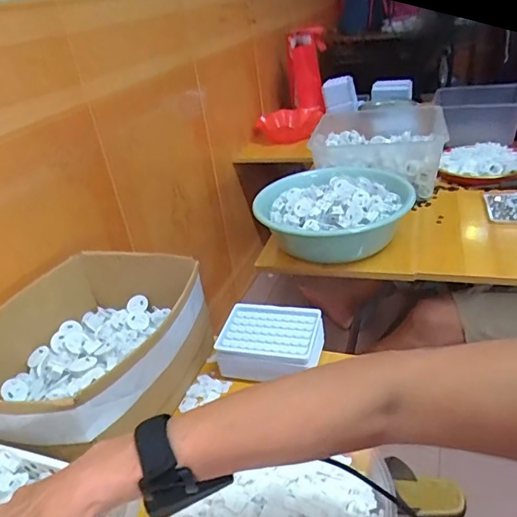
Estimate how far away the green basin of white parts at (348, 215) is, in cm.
90.9
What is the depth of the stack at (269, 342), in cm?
65.2
